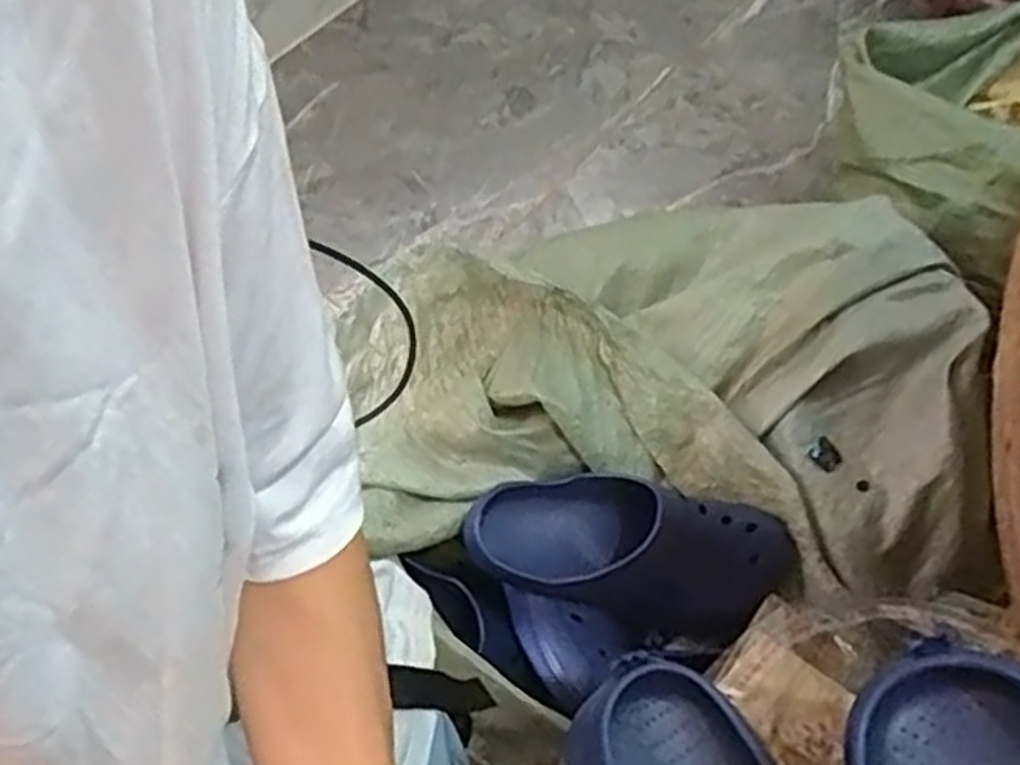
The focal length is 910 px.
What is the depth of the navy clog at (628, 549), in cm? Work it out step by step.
Edge pixels: (467, 513), (780, 587)
Actual span: about 29.2 cm
Span in pixels = sqrt((780 - 467)^2 + (587 - 513)^2) = 322 px
Distance from the camera = focal length * actual span / span in pixels = 910 * 29.2 / 322 = 82.5 cm
